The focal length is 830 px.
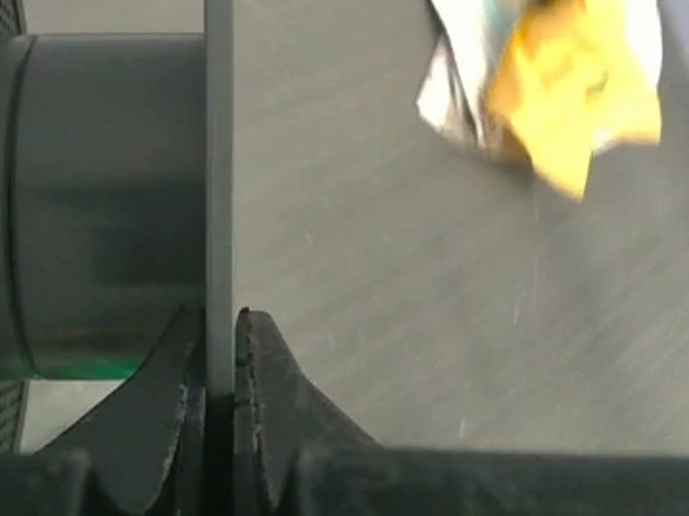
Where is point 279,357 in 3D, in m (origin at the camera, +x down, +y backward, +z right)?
(0.014, -0.115, -0.009)

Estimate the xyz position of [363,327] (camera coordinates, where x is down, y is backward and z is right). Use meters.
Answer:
(0.039, -0.484, 0.009)

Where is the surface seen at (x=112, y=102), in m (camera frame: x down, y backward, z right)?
(-0.031, -0.160, -0.047)

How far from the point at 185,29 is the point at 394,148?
0.495ft

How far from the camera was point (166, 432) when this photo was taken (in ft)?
0.283

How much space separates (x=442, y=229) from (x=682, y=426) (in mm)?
261

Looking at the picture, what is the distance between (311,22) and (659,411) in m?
0.378

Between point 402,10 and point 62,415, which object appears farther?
point 402,10

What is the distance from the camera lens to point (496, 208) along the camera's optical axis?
564mm

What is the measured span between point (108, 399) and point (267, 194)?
0.365 meters

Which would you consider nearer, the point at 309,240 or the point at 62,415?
the point at 62,415

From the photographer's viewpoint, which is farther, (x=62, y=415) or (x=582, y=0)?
(x=582, y=0)

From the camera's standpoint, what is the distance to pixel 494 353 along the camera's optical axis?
544 millimetres

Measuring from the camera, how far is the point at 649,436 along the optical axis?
0.626 metres

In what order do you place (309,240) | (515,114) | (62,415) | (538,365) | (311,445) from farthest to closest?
1. (538,365)
2. (515,114)
3. (309,240)
4. (62,415)
5. (311,445)

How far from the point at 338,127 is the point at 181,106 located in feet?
1.103

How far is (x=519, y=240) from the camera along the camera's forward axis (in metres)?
0.573

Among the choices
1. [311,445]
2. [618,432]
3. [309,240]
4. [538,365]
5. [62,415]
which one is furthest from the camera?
[618,432]

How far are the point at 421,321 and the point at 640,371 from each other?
0.206 metres

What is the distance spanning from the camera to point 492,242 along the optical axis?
21.89 inches

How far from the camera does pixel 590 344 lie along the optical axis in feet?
1.970

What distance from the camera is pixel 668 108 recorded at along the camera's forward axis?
2.295 ft

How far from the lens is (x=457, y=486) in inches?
1.37
